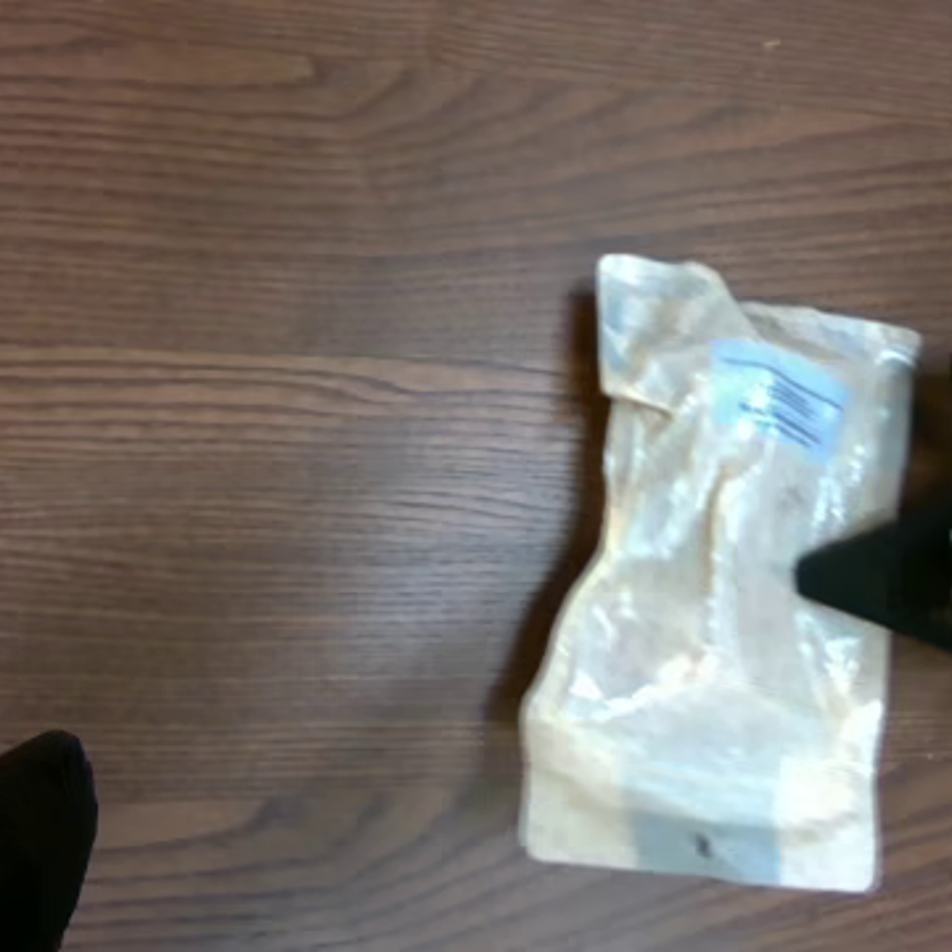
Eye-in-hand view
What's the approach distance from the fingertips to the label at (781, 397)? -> 0.230 meters
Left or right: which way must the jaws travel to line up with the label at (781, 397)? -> Right
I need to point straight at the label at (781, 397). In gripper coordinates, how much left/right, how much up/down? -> Right 0.094 meters and down 0.042 meters
